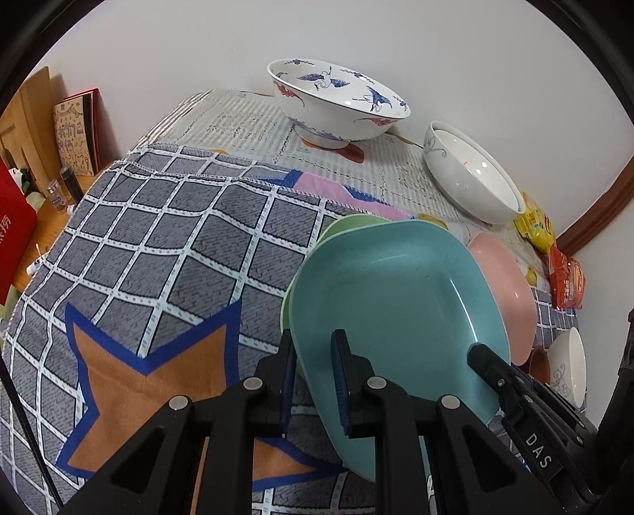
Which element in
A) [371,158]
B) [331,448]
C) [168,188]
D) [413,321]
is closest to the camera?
[331,448]

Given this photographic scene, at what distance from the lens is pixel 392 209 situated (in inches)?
8.87

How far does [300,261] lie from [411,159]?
27.5 centimetres

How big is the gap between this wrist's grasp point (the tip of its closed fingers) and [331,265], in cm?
4.3

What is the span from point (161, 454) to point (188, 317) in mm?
93

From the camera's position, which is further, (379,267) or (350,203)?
(350,203)

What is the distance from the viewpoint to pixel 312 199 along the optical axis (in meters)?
0.200

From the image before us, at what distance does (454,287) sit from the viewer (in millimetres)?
153

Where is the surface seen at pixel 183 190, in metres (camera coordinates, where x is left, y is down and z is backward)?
(0.109, -0.071, -0.176)

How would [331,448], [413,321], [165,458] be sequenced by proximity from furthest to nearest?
[413,321]
[331,448]
[165,458]

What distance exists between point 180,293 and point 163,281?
0.046ft

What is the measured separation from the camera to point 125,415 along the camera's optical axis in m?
0.090

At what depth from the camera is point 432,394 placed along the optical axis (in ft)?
0.404

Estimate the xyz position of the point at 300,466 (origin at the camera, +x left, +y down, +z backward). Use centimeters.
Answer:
(0.7, 11.2, -11.1)

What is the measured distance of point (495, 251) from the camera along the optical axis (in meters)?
0.241

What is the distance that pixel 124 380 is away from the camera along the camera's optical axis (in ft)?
0.313

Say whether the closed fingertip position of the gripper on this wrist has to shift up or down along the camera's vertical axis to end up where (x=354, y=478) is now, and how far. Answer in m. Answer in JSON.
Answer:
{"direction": "down", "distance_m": 0.092}

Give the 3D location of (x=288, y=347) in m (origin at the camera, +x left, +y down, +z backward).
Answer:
(0.010, 0.031, -0.101)

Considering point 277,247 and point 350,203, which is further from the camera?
point 350,203

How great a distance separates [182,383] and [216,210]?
12.1cm

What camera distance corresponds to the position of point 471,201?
0.253 metres

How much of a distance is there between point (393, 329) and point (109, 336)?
169 mm

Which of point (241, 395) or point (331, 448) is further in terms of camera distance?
point (331, 448)

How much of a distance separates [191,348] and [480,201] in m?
0.330

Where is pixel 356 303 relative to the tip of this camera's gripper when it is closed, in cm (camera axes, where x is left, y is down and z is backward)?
(-2.6, -1.8, -1.0)

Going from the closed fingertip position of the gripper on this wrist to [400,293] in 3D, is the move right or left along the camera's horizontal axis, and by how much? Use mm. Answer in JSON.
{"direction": "right", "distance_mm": 56}

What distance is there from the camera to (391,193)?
26.0 centimetres
